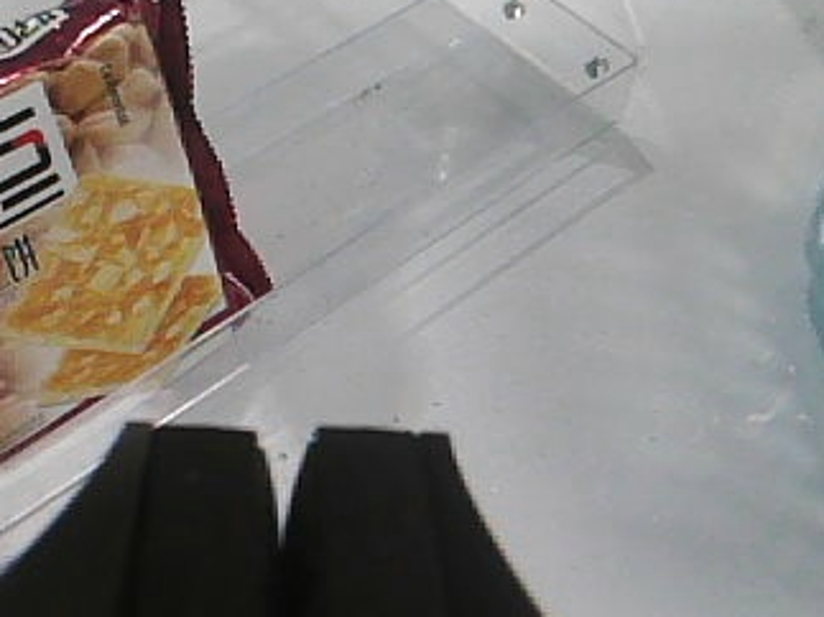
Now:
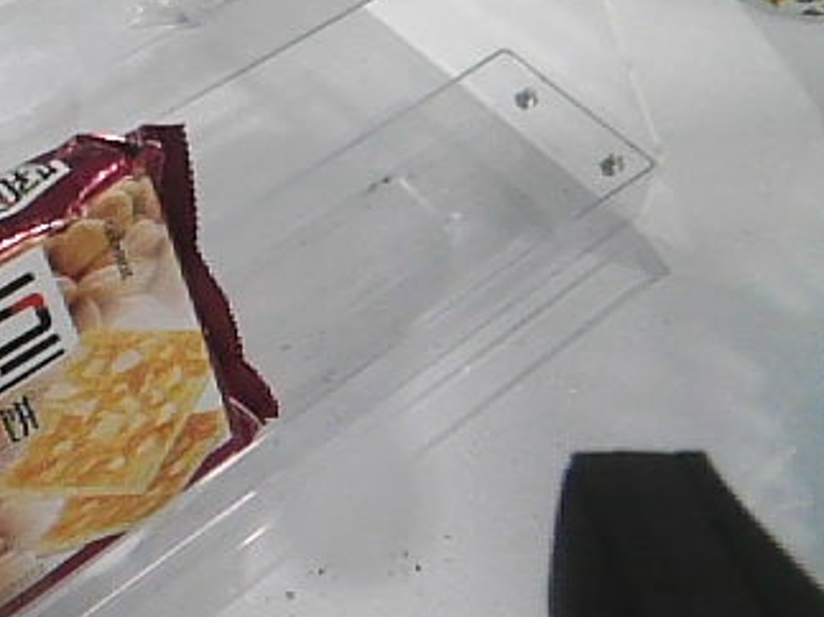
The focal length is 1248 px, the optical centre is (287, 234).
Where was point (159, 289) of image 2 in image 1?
[155, 140]
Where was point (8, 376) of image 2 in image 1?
[10, 211]
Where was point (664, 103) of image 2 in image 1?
[648, 18]
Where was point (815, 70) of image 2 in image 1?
out of view
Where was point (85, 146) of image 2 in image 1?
[84, 0]
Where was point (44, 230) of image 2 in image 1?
[44, 68]
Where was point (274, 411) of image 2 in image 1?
[267, 288]
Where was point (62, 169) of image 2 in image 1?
[62, 16]
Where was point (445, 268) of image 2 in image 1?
[434, 166]
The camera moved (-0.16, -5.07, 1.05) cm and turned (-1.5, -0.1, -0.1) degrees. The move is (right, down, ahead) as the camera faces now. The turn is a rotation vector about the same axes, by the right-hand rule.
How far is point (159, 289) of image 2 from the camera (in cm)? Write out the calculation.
Same point in image 1: (155, 140)
Lens distortion: small
Corrected for the turn = (155, 140) rotated by (1.5, 0.1, 0.1) degrees = (157, 107)
Parallax in y = 107 - 289 = -182 px
Pixels from centre = 107 - 234 = -127 px
Depth = (focal length * move down - pixels from centre * move ahead) / parallax = (1248 * (-5.07) - (-127) * 1.05) / (-182) = (-6327.36 - (-133.35)) / (-182) = -6194.01 / (-182) = 34.0 cm
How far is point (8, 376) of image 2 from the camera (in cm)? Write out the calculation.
Same point in image 1: (10, 211)
Lens distortion: small
Corrected for the turn = (10, 211) rotated by (1.5, 0.1, 0.1) degrees = (12, 178)
Parallax in y = 178 - 376 = -198 px
Pixels from centre = 178 - 234 = -56 px
Depth = (focal length * move down - pixels from centre * move ahead) / parallax = (1248 * (-5.07) - (-56) * 1.05) / (-198) = (-6327.36 - (-58.8)) / (-198) = -6268.56 / (-198) = 31.7 cm
